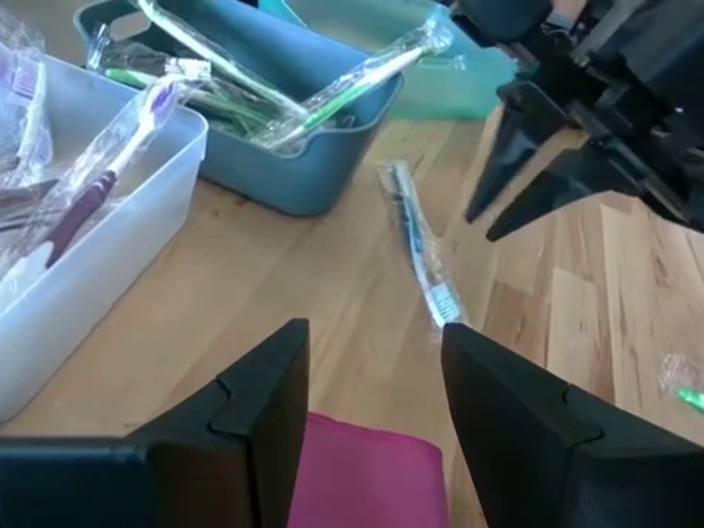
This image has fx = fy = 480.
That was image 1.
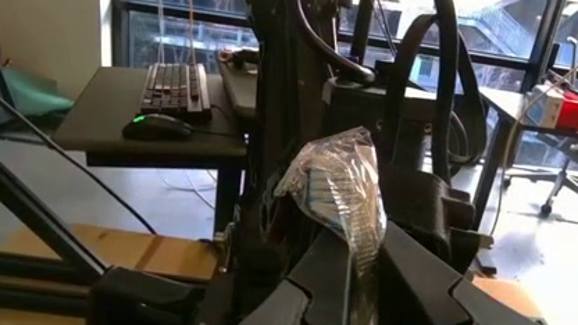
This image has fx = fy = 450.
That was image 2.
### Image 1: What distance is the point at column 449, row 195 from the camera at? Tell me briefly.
Around 413 millimetres.

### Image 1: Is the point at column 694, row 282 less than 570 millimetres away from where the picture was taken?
Yes

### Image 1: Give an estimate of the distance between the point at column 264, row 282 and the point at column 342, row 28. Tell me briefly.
About 439 millimetres apart.

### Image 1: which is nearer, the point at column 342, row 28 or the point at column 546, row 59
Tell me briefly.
The point at column 546, row 59.

